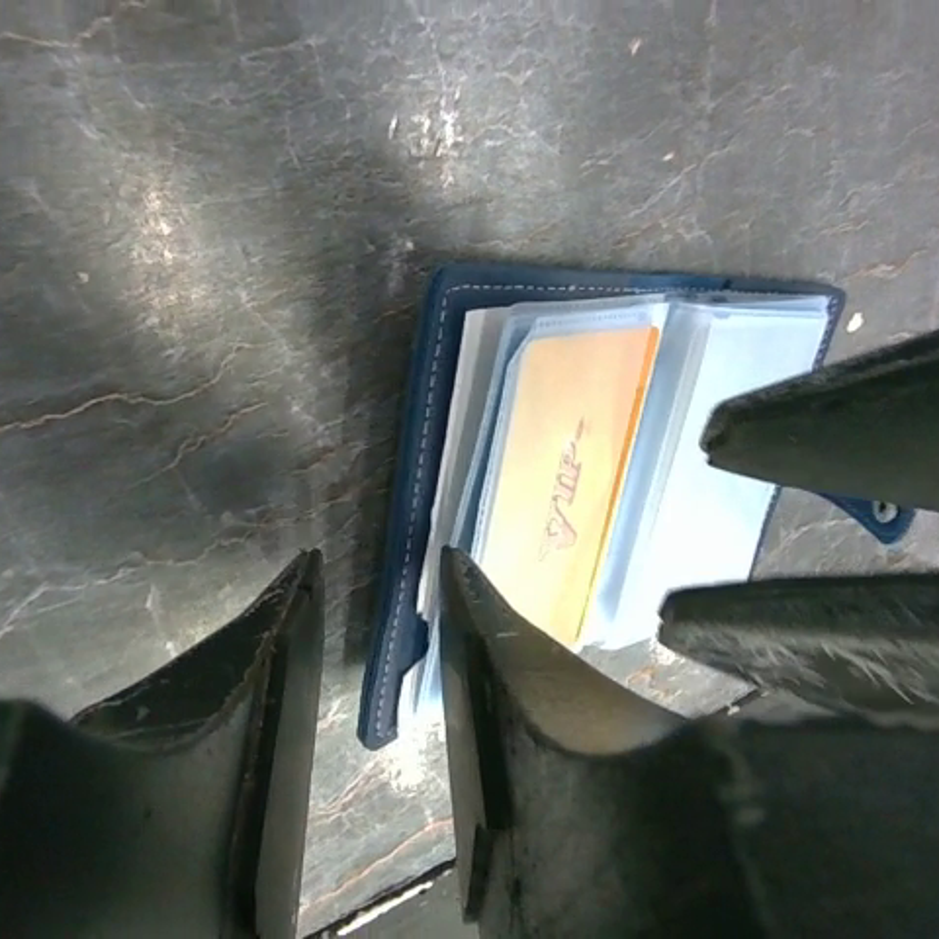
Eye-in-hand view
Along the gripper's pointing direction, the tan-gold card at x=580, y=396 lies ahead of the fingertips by 1.5 in.
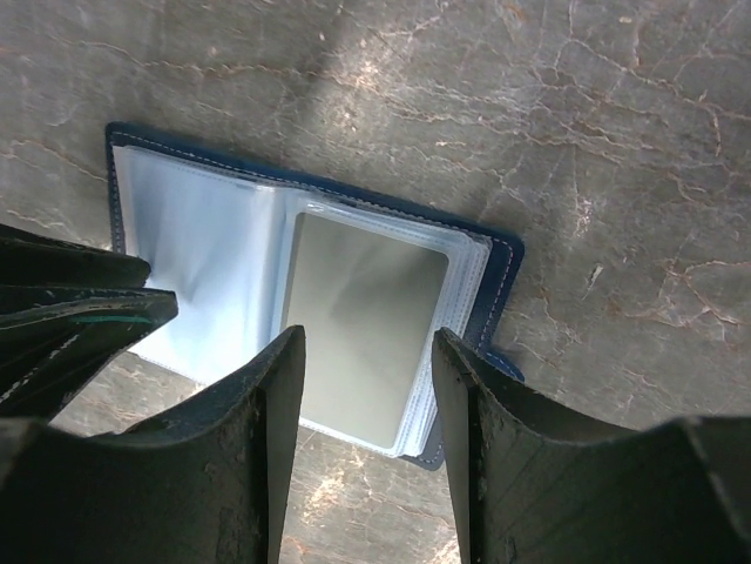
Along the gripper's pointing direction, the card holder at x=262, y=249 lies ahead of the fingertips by 1.4 in.
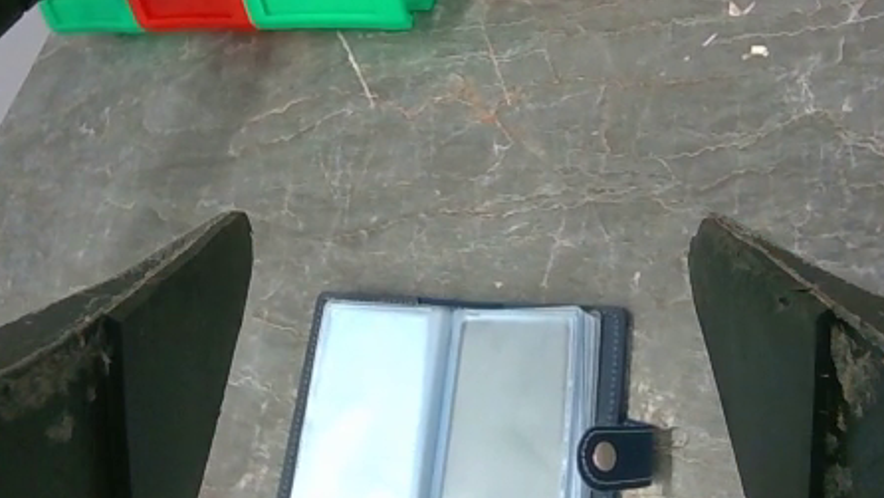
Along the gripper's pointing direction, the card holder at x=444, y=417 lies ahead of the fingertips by 1.5 in.
